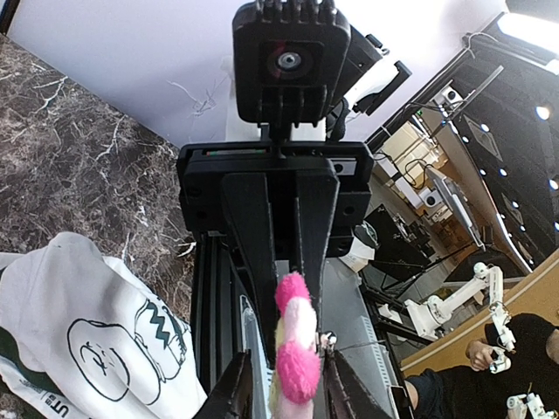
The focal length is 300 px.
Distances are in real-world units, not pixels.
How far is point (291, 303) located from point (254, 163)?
70mm

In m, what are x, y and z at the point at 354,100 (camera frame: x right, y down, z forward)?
(0.085, -0.115, 0.303)

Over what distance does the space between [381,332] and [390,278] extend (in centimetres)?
318.3

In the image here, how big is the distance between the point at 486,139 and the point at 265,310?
5.82 meters

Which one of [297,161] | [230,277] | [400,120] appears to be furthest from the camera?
[400,120]

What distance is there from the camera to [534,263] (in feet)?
12.79

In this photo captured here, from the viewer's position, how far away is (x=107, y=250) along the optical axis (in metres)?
0.36

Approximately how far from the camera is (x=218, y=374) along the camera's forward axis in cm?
35.5

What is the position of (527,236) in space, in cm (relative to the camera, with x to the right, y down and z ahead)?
(472.5, 54.2, 422.6)

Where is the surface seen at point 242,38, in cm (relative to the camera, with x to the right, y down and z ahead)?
(-1.0, -4.9, 7.8)

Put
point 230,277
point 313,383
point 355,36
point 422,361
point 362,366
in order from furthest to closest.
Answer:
point 422,361 → point 362,366 → point 230,277 → point 355,36 → point 313,383

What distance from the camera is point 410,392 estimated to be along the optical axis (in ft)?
2.21

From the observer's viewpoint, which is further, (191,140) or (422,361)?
(422,361)

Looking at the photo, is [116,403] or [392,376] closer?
[116,403]

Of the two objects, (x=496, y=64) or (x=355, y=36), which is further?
(x=496, y=64)

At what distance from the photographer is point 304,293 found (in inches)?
3.71

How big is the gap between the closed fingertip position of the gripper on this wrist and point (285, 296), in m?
0.03

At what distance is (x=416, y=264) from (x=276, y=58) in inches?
155.02

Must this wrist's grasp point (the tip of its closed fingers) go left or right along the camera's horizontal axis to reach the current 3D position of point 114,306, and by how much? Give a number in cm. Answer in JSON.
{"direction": "left", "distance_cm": 11.3}

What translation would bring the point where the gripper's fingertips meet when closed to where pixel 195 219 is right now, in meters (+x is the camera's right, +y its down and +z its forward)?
(-0.045, -0.047, 0.063)

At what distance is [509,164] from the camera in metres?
4.04

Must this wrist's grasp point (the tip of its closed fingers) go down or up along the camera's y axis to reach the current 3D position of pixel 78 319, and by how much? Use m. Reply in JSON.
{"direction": "down", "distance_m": 0.021}

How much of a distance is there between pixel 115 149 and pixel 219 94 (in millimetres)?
286

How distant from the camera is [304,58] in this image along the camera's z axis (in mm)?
87

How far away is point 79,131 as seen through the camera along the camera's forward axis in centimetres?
45.5

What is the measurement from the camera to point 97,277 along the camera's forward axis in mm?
165

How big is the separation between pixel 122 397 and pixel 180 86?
643mm
